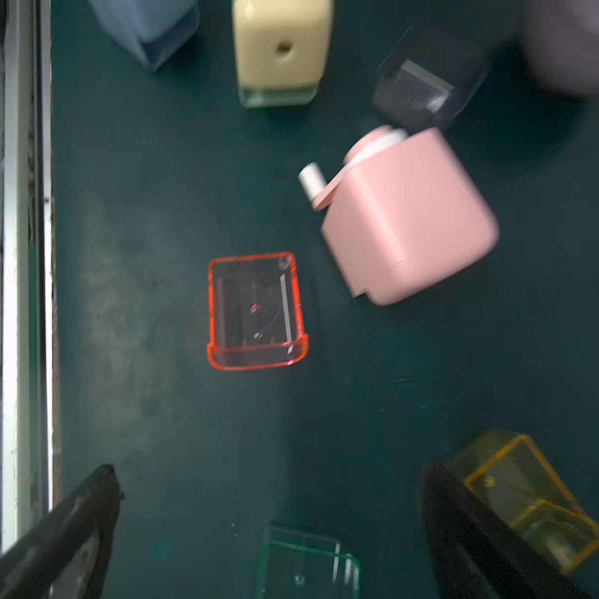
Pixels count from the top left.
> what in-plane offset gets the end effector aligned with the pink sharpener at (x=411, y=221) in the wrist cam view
Right: 7.2 centimetres and up: 4.3 centimetres.
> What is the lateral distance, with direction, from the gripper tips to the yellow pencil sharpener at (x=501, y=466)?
Right: 14.9 centimetres.
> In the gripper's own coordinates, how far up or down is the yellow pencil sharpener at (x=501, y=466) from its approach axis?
Down: 9.8 centimetres.
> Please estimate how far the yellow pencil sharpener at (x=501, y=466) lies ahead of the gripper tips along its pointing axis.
Approx. 8.2 centimetres.
